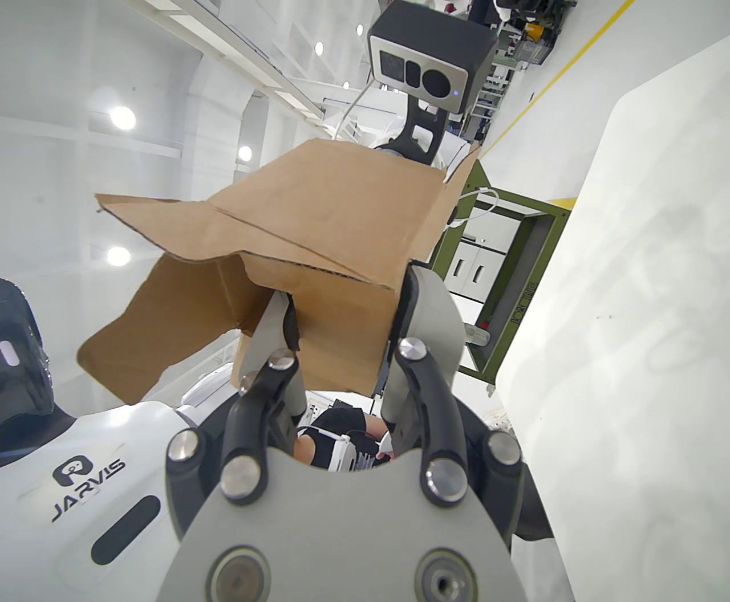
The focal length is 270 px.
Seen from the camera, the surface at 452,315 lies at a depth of 9 centimetres.
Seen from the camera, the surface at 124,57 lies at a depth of 277 centimetres.
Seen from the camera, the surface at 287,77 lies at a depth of 384 centimetres.
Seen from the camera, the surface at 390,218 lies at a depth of 11 centimetres.
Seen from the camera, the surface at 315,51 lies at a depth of 447 centimetres.
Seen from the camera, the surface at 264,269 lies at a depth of 10 centimetres.
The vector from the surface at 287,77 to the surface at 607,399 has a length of 490 centimetres.
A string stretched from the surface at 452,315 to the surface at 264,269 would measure 7 centimetres.
